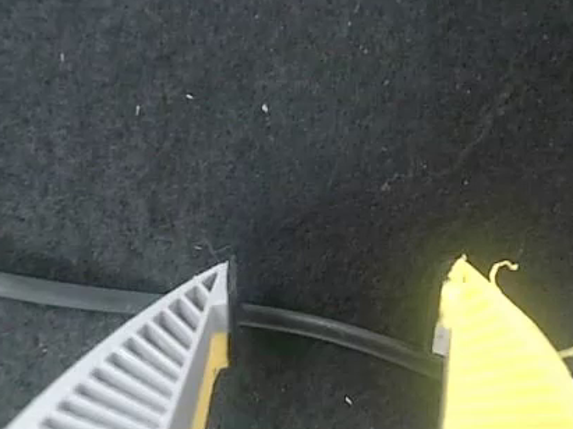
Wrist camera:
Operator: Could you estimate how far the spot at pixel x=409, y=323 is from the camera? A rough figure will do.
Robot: 136 mm
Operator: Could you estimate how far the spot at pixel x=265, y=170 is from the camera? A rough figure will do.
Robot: 133 mm
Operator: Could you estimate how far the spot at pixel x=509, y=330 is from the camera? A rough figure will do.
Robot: 103 mm
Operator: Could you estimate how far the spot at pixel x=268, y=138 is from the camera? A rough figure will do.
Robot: 133 mm
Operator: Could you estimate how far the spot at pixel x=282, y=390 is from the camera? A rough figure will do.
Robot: 135 mm
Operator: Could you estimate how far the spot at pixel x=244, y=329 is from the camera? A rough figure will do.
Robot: 135 mm
